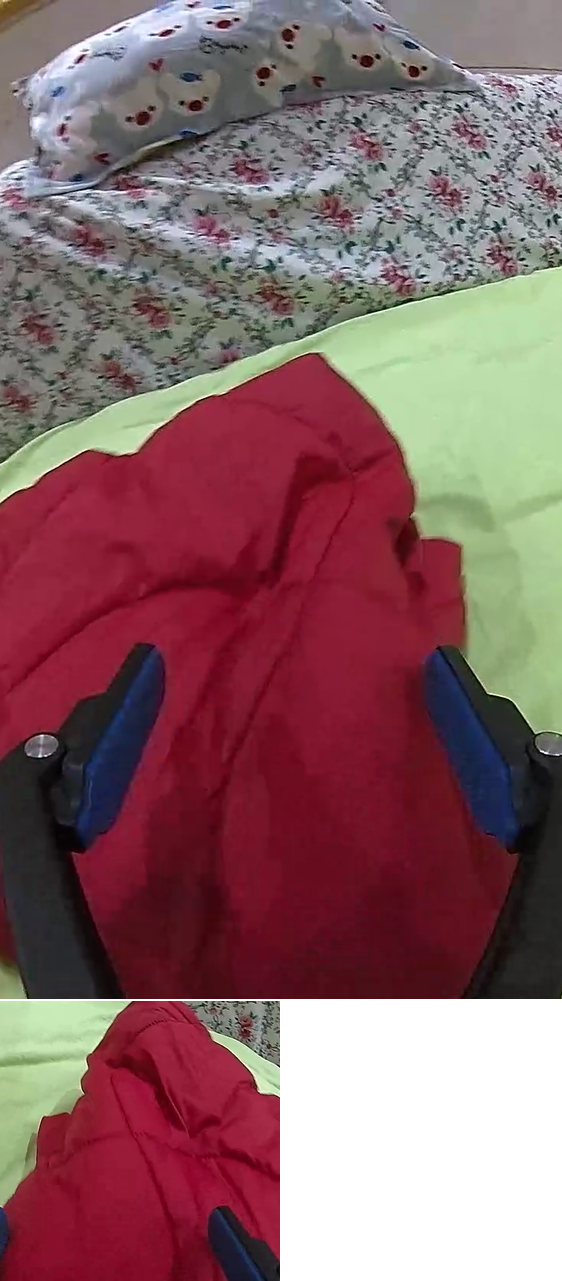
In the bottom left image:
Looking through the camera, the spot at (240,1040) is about 53.7 cm away.
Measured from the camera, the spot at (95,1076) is 18.9 cm away.
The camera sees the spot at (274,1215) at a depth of 16.1 cm.
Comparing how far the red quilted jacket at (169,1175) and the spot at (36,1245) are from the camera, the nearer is the spot at (36,1245).
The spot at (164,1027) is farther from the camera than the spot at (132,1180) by 7.6 cm.
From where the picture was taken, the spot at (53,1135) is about 22.8 cm away.
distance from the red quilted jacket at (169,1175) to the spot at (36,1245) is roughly 7.6 cm
